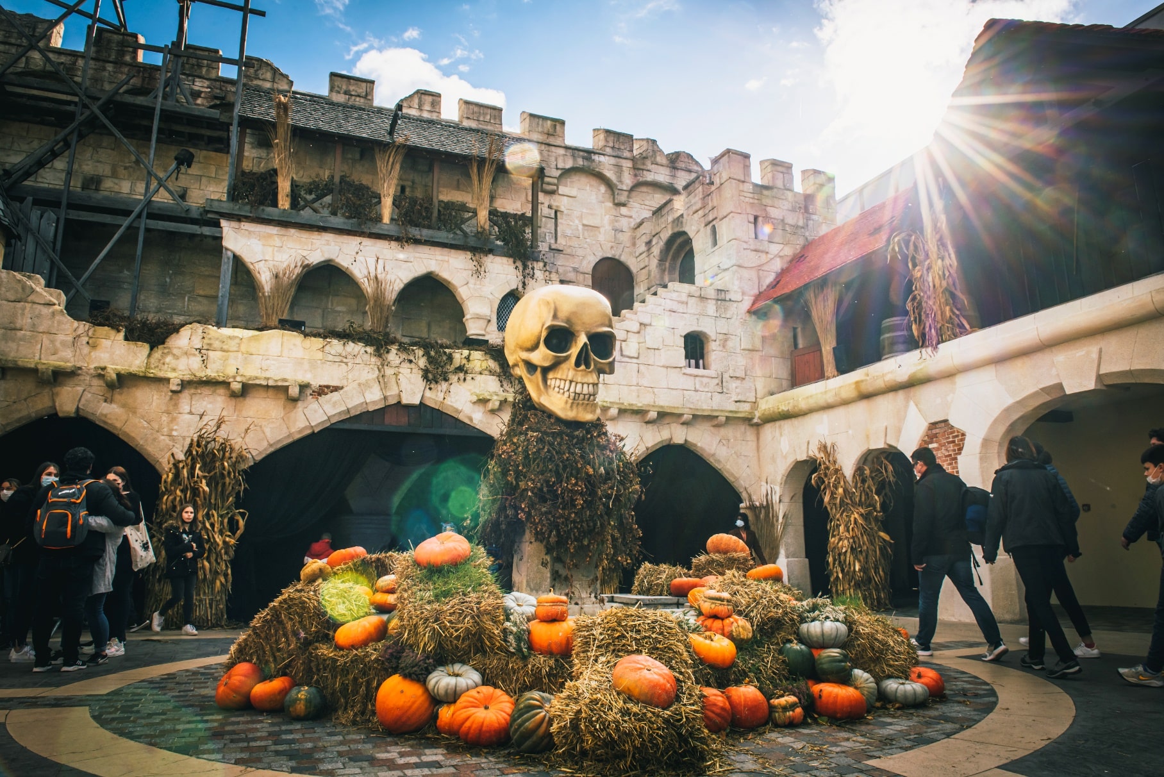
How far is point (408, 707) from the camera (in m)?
3.520
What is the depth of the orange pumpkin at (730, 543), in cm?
567.6
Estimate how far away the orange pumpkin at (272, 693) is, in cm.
394.1
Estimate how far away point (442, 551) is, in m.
4.121
